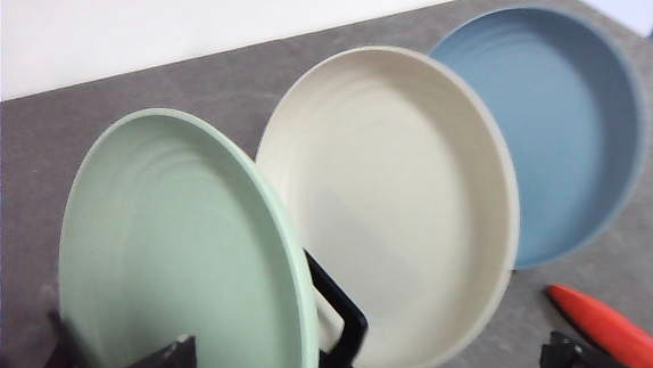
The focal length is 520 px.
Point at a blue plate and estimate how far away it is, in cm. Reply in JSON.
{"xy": [560, 89], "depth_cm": 39.7}
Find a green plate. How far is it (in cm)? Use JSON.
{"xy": [180, 243], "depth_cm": 26.8}
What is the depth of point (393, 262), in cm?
33.7
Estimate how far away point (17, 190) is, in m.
0.43
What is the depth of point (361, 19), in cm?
72.4
